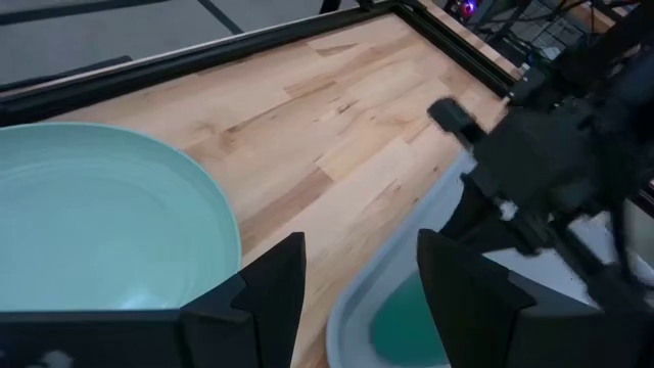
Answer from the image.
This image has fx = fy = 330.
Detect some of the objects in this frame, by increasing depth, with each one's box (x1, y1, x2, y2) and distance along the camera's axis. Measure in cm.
1. light green plate: [0, 123, 241, 311], 28.3 cm
2. gray plastic tray: [326, 152, 613, 368], 29.6 cm

